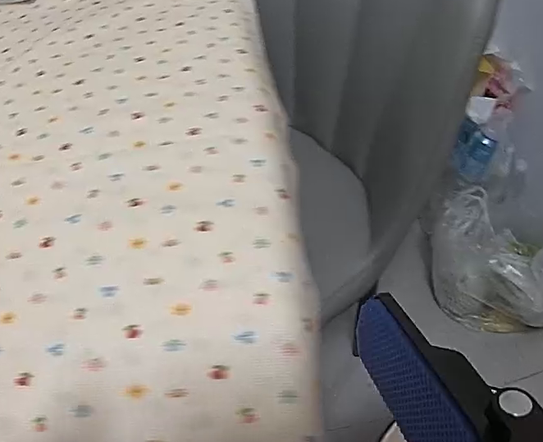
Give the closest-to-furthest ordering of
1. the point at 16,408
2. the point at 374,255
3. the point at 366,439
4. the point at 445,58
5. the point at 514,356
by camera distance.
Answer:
the point at 16,408 < the point at 445,58 < the point at 374,255 < the point at 366,439 < the point at 514,356

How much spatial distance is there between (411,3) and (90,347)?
21.45 inches

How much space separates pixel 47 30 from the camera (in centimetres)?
45.1

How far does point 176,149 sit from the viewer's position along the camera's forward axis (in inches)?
12.73

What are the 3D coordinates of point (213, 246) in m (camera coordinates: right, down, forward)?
(-0.031, 0.013, 0.269)

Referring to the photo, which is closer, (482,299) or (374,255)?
(374,255)

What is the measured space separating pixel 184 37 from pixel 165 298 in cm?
28.1

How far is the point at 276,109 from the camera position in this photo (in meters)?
0.385

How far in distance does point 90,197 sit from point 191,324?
11.2 cm

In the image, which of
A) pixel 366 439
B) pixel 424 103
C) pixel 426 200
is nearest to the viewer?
pixel 424 103

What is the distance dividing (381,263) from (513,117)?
689mm

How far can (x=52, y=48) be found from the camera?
1.389 ft

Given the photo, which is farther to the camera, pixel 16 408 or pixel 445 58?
pixel 445 58

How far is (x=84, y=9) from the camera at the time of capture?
0.491 m

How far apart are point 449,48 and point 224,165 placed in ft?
1.037

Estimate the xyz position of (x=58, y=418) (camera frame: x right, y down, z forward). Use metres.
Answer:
(-0.088, 0.090, 0.197)

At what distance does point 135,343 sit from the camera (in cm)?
22.6

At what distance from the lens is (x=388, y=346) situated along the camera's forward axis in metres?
0.107

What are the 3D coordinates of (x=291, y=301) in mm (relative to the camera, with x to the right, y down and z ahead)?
(11, 40, 250)

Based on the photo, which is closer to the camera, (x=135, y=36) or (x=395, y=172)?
(x=135, y=36)

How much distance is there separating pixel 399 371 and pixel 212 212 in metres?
0.198

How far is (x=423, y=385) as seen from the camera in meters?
0.091

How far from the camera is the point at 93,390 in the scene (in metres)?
0.208
